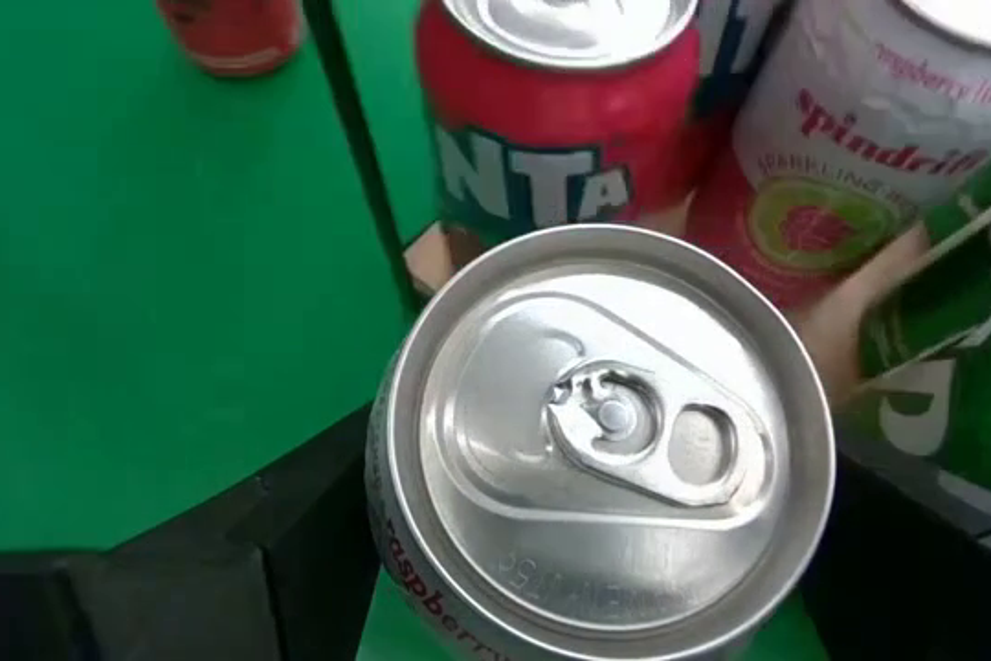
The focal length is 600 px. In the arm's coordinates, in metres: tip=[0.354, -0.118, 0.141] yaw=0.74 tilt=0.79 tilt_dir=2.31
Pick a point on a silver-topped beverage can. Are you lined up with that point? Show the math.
Silver-topped beverage can: at (604, 441)
Where the gripper would land if it went straight down: (592, 430)
Gap right in the image ≈ -0.002 m
Gap up in the image ≈ -0.011 m
Image right, in the arm's axes = (cos(yaw), sin(yaw)) = (cos(0.74), sin(0.74)) = (0.738, 0.674)
Image up, in the arm's axes = (-sin(yaw), cos(yaw)) = (-0.674, 0.738)
Move = gap right × image right + gap up × image up = -0.002 × (0.738, 0.674) + (-0.011) × (-0.674, 0.738) = (0.006, -0.009) m
New position = tip + move = (0.354, -0.118) + (0.006, -0.009) = (0.360, -0.127) m
Length of the move = √(0.006² + (-0.009)²) = 0.011 m
Lined up (within 0.02 m)? 0.011 < 0.02, so yes
